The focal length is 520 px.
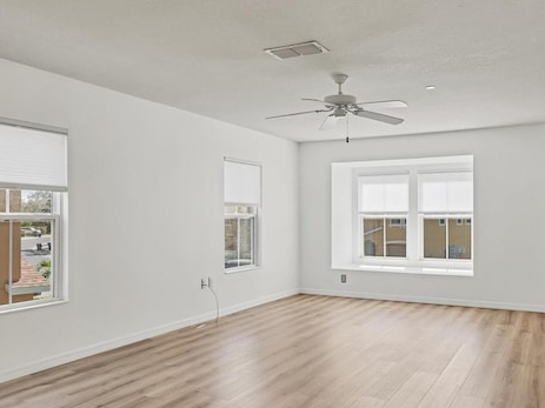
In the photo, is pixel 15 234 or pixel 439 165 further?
pixel 439 165

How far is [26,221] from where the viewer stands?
4327mm

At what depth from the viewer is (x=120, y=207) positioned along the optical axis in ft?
16.6

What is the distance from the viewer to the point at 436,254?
25.4 ft

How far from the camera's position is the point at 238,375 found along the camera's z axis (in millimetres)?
4058

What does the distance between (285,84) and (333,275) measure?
4.06 m

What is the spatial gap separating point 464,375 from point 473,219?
3423 millimetres

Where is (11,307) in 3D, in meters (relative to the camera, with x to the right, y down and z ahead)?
(-2.08, 0.83, 4.17)

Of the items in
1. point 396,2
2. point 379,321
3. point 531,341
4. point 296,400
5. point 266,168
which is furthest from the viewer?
point 266,168

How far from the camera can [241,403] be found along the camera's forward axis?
3443 mm

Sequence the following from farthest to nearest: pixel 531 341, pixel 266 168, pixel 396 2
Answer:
pixel 266 168 > pixel 531 341 > pixel 396 2

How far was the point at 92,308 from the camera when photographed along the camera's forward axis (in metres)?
4.75

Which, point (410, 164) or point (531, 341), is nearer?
point (531, 341)

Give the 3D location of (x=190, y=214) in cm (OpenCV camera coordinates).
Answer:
(-94, 12, 597)

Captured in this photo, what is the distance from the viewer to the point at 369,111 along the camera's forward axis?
15.5ft

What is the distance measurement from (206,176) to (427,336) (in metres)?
3.10

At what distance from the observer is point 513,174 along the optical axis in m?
6.68

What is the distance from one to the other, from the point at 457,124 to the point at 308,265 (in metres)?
3.15

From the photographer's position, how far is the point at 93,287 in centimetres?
477

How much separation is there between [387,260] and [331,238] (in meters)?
1.01

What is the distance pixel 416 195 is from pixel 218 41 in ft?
16.6

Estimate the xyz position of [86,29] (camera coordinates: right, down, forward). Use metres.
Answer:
(-1.20, -1.12, 3.43)

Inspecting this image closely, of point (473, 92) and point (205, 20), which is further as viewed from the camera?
point (473, 92)
